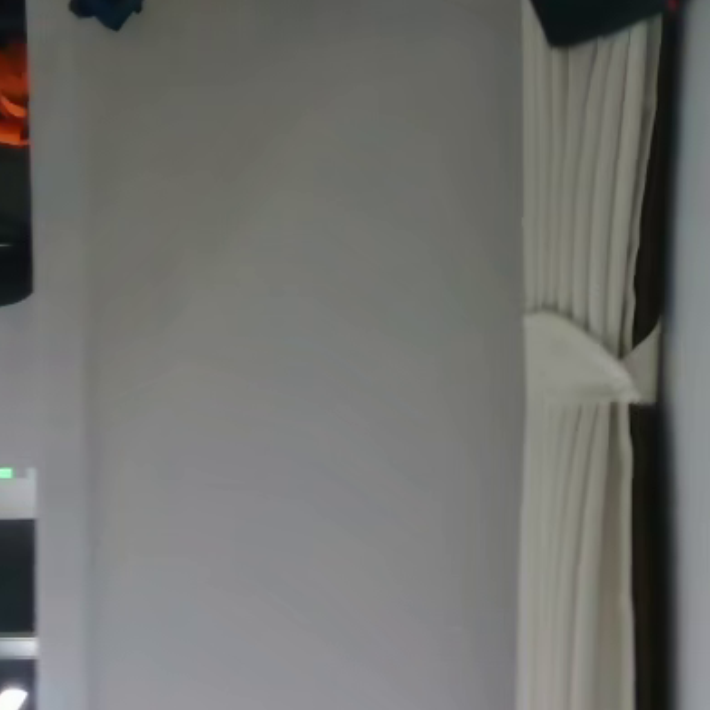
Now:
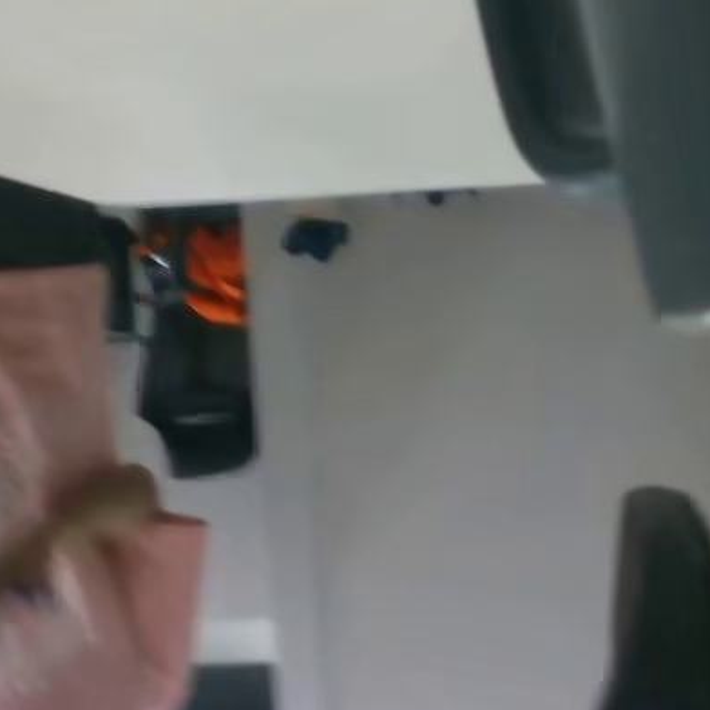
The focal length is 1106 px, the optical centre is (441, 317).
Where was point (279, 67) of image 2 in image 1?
out of view
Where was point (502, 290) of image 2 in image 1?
[304, 81]
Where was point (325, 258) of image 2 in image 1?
[116, 27]
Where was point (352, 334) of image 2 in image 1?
[141, 112]
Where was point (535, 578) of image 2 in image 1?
[313, 372]
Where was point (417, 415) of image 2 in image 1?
[205, 203]
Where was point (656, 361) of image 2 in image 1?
[451, 167]
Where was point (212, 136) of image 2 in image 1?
out of view
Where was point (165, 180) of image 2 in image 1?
out of view
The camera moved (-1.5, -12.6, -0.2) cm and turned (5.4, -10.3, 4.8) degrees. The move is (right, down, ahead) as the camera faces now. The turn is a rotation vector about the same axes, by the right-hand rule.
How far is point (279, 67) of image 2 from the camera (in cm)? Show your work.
In image 1: out of view, so can't triangulate
Depth by eye: about 42.3 cm
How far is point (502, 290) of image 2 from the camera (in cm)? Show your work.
In image 1: (304, 81)
Lens distortion: small
Without the rotation = (304, 81) rotated by (-5.4, 10.3, -4.8) degrees = (490, 193)
Disparity in y = 193 - 290 = -97 px
Pixels from centre = 193 - 317 = -124 px
Depth = (focal length * move down - pixels from centre * move ahead) / disparity = (1106 * (-12.6) - (-124) * (-0.2)) / (-97) = (-13935.6 - 24.8) / (-97) = -13960.4 / (-97) = 143.9 cm
